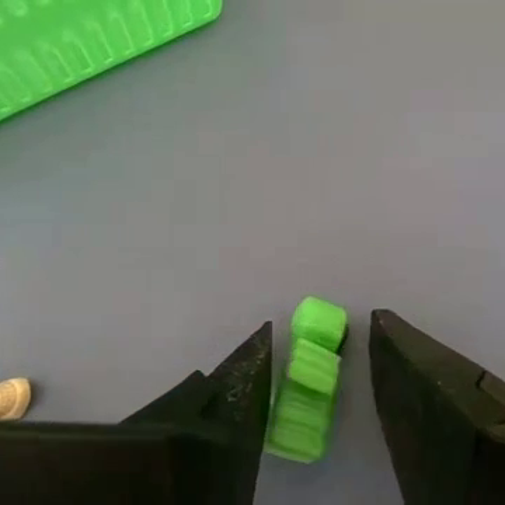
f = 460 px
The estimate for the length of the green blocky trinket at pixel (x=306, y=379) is 0.033 meters.
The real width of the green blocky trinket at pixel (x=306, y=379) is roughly 0.011 meters.
